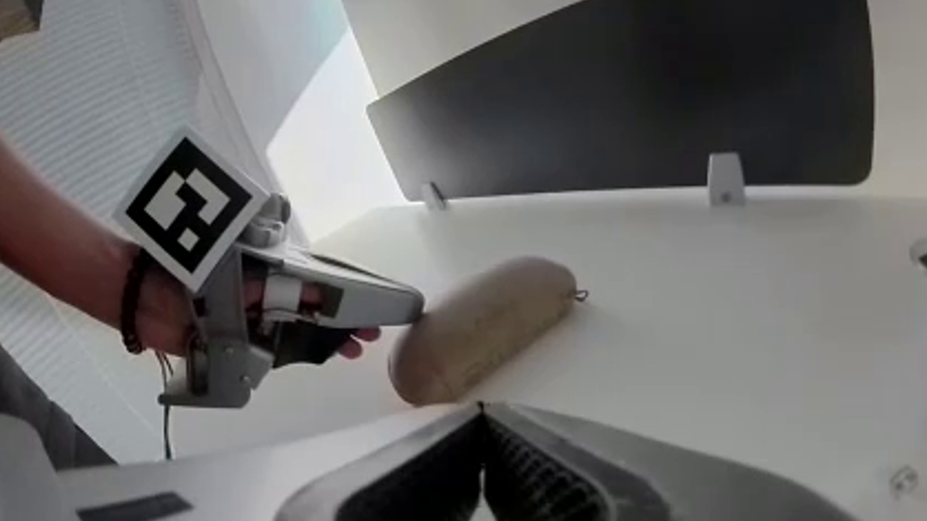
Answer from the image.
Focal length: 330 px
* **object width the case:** 0.067 m
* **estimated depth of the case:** 0.238 m
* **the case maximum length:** 0.159 m
